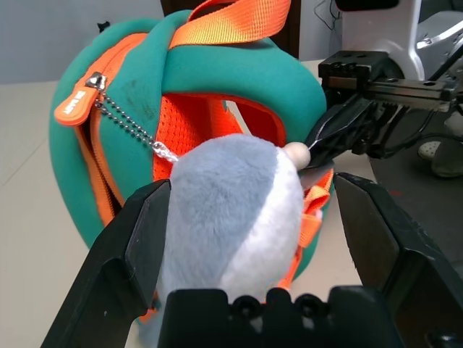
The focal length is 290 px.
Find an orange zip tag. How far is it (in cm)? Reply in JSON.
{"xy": [73, 112], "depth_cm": 13.9}
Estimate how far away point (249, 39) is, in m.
0.149
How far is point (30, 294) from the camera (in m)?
0.319
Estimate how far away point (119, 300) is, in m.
0.083
